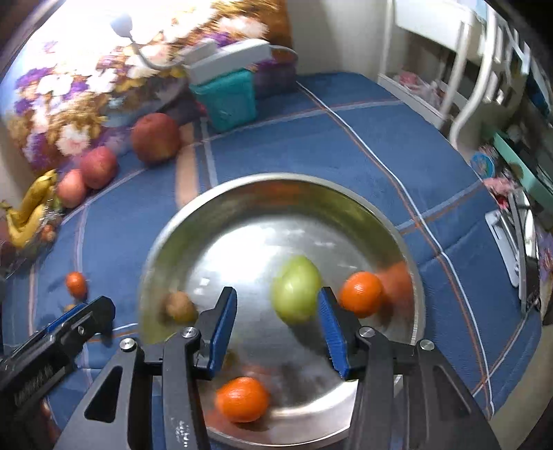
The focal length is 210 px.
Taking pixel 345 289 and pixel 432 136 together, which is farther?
pixel 432 136

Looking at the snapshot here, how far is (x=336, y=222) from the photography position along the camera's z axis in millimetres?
191

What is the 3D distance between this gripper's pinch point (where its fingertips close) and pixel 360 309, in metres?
0.064

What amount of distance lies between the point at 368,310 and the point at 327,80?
0.436 m

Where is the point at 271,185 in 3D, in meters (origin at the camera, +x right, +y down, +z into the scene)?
(-0.004, -0.049, 0.194)

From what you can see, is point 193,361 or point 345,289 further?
point 345,289

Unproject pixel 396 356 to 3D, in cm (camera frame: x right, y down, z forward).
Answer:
(4.7, 4.6, 6.4)

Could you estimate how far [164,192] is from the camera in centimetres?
23.7

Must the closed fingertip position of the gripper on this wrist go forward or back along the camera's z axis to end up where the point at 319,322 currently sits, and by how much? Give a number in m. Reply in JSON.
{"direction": "forward", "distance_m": 0.036}

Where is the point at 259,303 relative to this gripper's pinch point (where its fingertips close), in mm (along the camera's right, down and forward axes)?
(-15, 20, 48)

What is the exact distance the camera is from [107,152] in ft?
0.810

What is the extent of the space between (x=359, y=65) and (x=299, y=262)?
1.731ft

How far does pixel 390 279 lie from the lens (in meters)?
0.158

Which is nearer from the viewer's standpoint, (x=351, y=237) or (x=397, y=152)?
(x=351, y=237)

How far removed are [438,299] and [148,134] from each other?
39.1cm

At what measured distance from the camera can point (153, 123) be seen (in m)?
0.224

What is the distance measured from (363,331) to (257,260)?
0.428 ft

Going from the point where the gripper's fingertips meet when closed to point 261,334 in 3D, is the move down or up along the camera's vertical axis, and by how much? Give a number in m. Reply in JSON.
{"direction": "down", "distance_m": 0.044}

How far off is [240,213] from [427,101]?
465 mm

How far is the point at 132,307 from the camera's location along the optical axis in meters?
0.180

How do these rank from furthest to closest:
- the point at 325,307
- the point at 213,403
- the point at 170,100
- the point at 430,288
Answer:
1. the point at 170,100
2. the point at 430,288
3. the point at 213,403
4. the point at 325,307

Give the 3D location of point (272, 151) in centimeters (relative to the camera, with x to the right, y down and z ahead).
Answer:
(-0.3, -10.8, 25.0)

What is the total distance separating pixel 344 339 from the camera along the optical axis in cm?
7.3

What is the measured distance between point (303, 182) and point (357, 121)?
18.1 centimetres

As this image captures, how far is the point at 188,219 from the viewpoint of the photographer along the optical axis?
0.185 meters

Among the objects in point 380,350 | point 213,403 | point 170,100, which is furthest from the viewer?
point 170,100

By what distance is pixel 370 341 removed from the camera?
69mm
